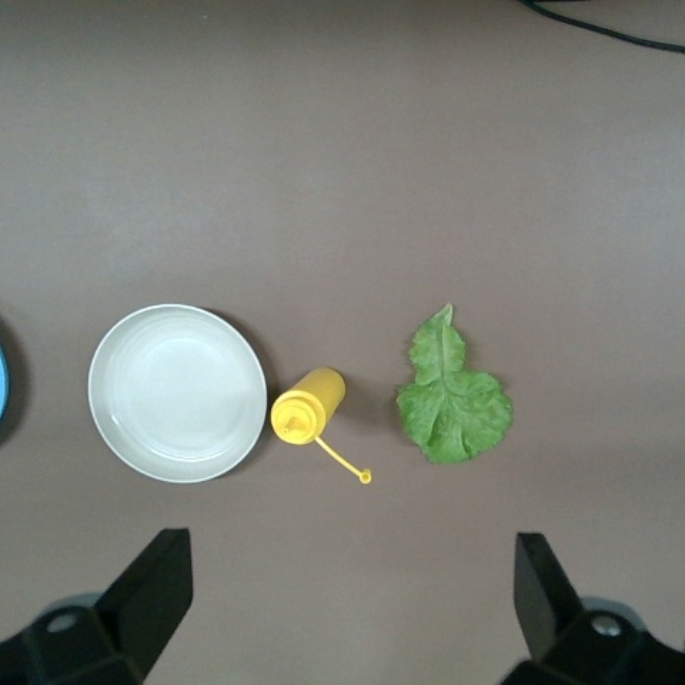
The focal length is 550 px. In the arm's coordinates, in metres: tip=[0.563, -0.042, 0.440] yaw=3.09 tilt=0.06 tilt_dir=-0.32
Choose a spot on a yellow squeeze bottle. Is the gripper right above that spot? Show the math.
Yellow squeeze bottle: at (303, 410)
Spot straight below the gripper: (405, 358)
Error right in the picture ≈ -0.081 m
Error up in the picture ≈ -0.024 m
Picture right, in the arm's axes = (cos(yaw), sin(yaw)) = (cos(3.09), sin(3.09)) = (-0.999, 0.052)
Picture up, in the arm's axes = (-sin(yaw), cos(yaw)) = (-0.052, -0.999)
Move = error right × picture right + error up × picture up = -0.081 × (-0.999, 0.052) + (-0.024) × (-0.052, -0.999) = (0.082, 0.020) m
New position = tip + move = (0.563, -0.042) + (0.082, 0.020) = (0.645, -0.022) m
Distance to move = √(0.082² + 0.020²) = 0.084 m
Lined up (within 0.02 m)? 0.084 ≥ 0.02, so no
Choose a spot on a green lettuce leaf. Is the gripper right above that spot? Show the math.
Green lettuce leaf: at (455, 410)
Spot straight below the gripper: (405, 358)
Error right in the picture ≈ 0.054 m
Error up in the picture ≈ -0.053 m
Picture right, in the arm's axes = (cos(yaw), sin(yaw)) = (cos(3.09), sin(3.09)) = (-0.999, 0.052)
Picture up, in the arm's axes = (-sin(yaw), cos(yaw)) = (-0.052, -0.999)
Move = error right × picture right + error up × picture up = 0.054 × (-0.999, 0.052) + (-0.053) × (-0.052, -0.999) = (-0.051, 0.056) m
New position = tip + move = (0.563, -0.042) + (-0.051, 0.056) = (0.512, 0.014) m
Distance to move = √((-0.051)² + 0.056²) = 0.076 m
Lined up (within 0.02 m)? 0.076 ≥ 0.02, so no
